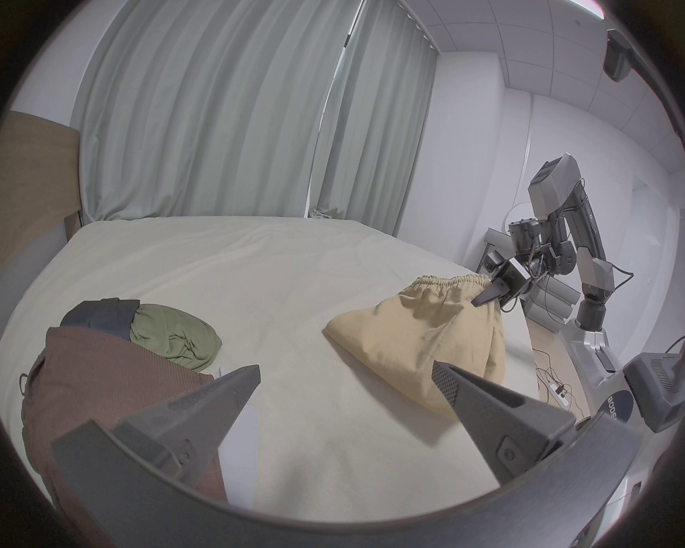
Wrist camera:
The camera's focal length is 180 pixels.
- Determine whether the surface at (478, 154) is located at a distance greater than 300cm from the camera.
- No
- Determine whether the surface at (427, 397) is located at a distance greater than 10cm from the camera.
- Yes
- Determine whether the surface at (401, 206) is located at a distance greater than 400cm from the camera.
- No
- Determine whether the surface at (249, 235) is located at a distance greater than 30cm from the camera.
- Yes
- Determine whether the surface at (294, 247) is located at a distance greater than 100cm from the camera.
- No
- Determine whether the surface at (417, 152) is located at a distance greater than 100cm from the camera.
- Yes
